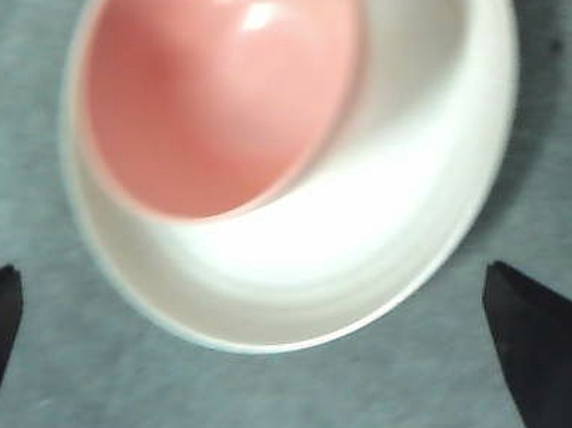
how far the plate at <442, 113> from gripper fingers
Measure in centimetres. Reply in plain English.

Straight-line range from the fingertips to the plate at <442, 113>: 14.5 cm.

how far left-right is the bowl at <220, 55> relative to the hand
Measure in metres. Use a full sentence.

Laterally, the bowl at <220, 55> lies away from the gripper tips by 0.015 m left.

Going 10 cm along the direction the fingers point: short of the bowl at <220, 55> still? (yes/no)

Yes.

